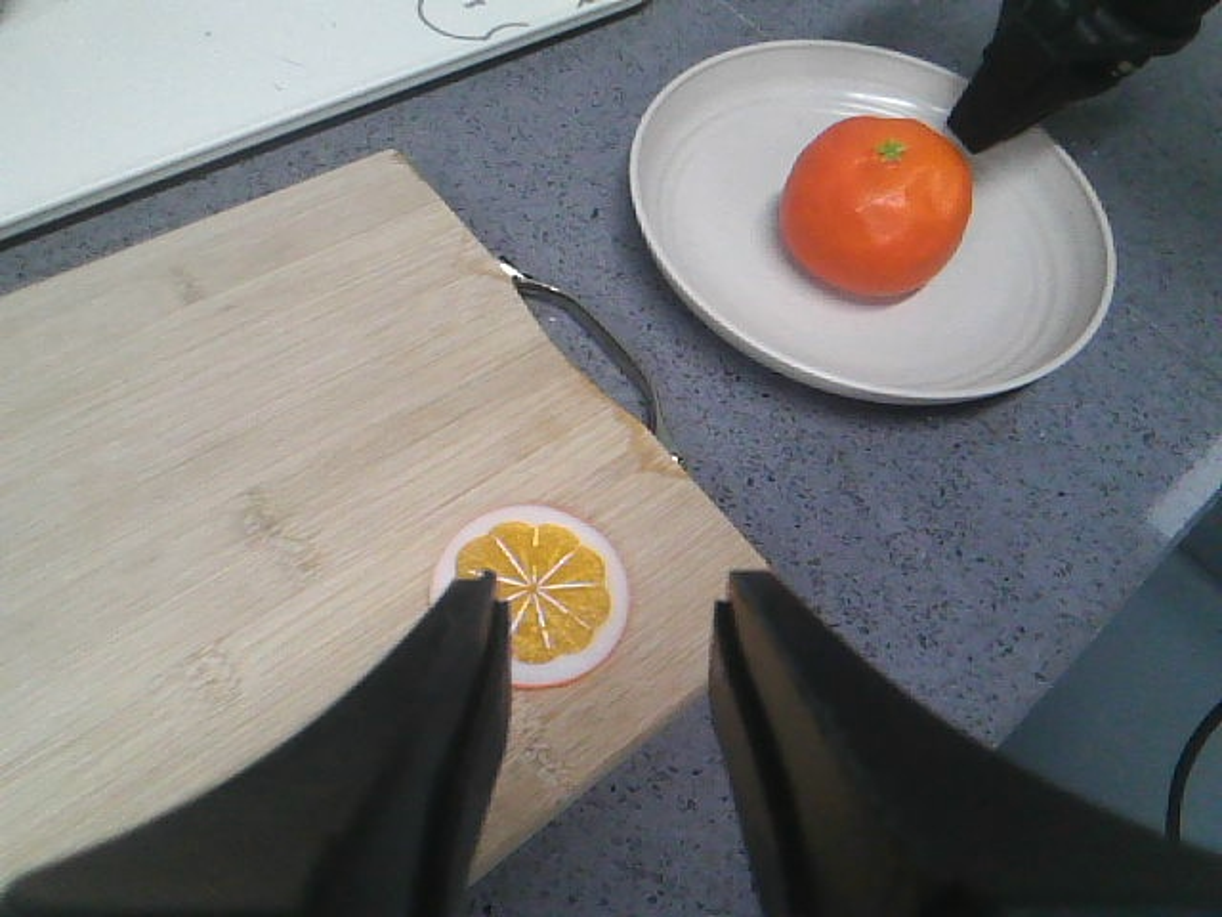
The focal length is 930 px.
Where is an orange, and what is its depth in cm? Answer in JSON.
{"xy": [877, 203], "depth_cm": 35.3}
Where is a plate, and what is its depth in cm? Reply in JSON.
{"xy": [707, 172], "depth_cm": 41.4}
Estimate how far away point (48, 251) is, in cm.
34.9
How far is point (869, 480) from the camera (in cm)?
33.8
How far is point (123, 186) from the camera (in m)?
0.359
